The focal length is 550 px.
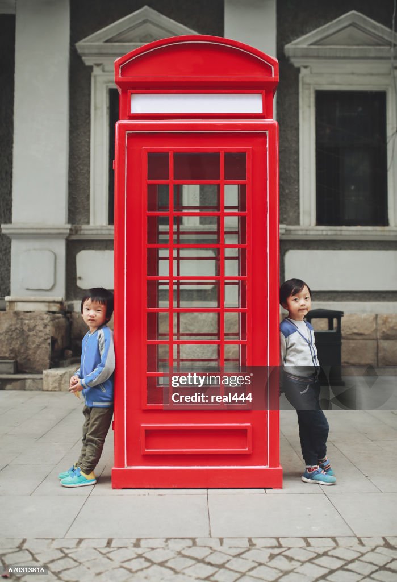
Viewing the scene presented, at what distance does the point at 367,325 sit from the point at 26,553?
19.4ft

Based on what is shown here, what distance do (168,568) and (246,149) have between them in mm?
2398

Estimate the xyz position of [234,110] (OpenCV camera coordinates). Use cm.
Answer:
(23, -115, 346)

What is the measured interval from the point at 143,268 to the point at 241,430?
119 cm

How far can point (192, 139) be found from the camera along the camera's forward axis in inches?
136

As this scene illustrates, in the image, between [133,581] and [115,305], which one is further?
[115,305]

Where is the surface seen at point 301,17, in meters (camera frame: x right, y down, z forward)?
(1.49, -3.95, 7.87)

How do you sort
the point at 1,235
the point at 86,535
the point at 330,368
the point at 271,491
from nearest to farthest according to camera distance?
the point at 86,535
the point at 271,491
the point at 330,368
the point at 1,235

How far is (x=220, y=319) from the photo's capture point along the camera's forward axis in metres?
3.60

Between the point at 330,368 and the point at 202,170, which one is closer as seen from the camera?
the point at 202,170

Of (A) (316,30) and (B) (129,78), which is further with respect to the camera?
(A) (316,30)

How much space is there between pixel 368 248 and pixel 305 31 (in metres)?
3.25

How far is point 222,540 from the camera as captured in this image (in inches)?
105

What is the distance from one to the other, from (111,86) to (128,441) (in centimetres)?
576

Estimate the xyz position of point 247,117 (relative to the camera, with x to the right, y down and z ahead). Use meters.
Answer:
(0.31, -1.10, 3.46)

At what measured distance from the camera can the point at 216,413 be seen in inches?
135

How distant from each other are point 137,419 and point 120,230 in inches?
46.8

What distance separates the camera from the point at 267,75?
3.47m

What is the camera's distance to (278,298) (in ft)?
11.4

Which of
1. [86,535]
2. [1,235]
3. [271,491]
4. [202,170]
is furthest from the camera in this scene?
[1,235]

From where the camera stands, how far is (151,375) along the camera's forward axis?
344cm

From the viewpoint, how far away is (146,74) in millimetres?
3447

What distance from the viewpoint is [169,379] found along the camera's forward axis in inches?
137
